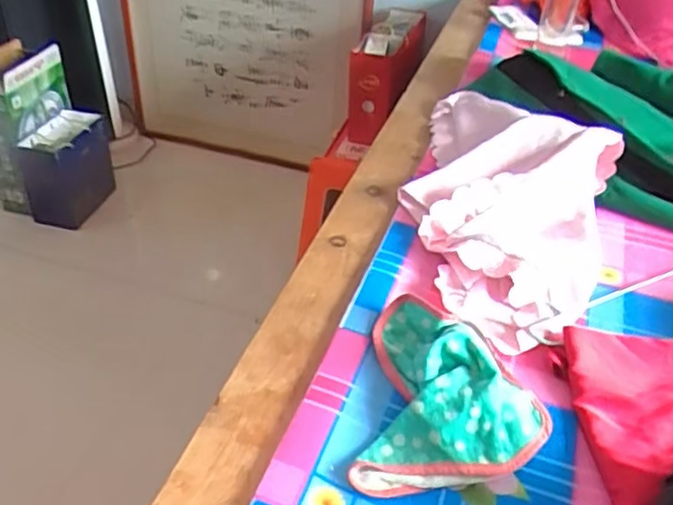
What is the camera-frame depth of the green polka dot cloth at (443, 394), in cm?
69.9
